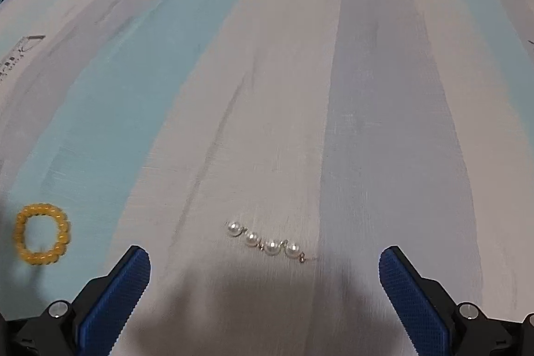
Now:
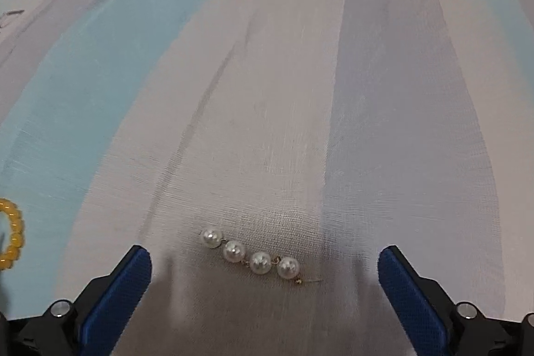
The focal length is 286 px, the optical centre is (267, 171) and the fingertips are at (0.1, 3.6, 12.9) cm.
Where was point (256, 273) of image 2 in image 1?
[269, 253]
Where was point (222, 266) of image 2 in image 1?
[242, 250]
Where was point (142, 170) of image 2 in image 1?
[176, 177]
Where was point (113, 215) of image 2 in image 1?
[153, 213]
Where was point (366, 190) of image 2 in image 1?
[355, 189]
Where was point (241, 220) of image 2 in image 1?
[257, 212]
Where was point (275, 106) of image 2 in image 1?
[280, 125]
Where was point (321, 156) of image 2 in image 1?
[318, 163]
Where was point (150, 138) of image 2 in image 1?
[181, 152]
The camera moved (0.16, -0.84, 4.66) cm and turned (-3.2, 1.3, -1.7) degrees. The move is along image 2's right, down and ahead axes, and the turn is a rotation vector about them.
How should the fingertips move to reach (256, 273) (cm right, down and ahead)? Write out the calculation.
In image 1: (269, 253)
Lens distortion: small
With the camera's turn undone = (269, 253) rotated by (3.2, -1.3, 1.7) degrees = (260, 236)
Disparity in y = 236 - 273 = -37 px
Pixels from centre = 236 - 171 = 65 px
Depth = (focal length · move down - pixels from centre · move ahead) / disparity = (286 · (-0.84) - 65 · 4.66) / (-37) = (-240.24 - 302.9) / (-37) = -543.14 / (-37) = 14.7 cm
Right of the camera ≈ -0.6 cm
Down from the camera ≈ 5.5 cm
Offset = (right, down, depth) - fingertips = (-0.6, 5.5, 14.7) - (0.1, 3.6, 12.9) = (-0.7, 1.9, 1.8) cm
Would the fingertips close on that exact spot? no
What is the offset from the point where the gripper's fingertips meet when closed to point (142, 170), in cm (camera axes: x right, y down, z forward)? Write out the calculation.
In image 1: (176, 177)
Lens distortion: too large to triangulate
Estimated depth ≈ 16.4 cm
Right of the camera ≈ -7.7 cm
Down from the camera ≈ 0.0 cm
Offset = (right, down, depth) - fingertips = (-7.7, 0.0, 16.4) - (0.1, 3.6, 12.9) = (-7.8, -3.6, 3.5) cm
Would the fingertips close on that exact spot? no
